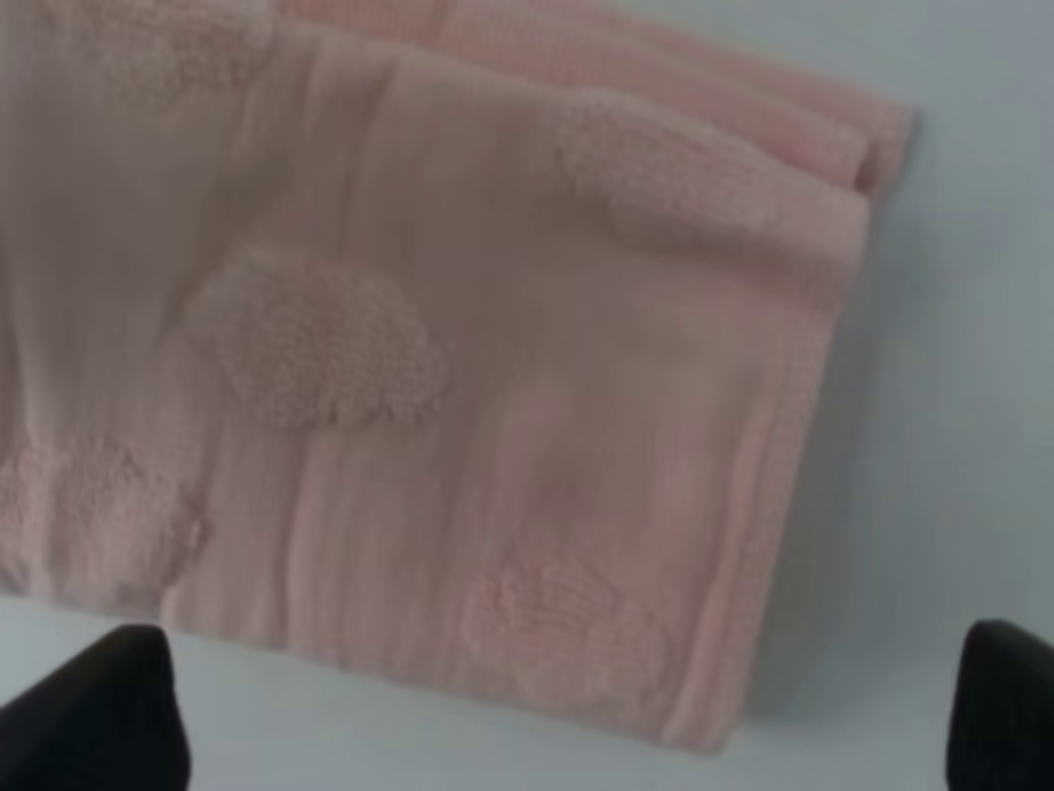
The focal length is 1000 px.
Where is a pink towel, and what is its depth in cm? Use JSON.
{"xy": [412, 358], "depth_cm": 18.7}
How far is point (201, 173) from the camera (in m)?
0.179
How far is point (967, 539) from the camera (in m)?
0.199
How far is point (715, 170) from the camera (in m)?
0.183
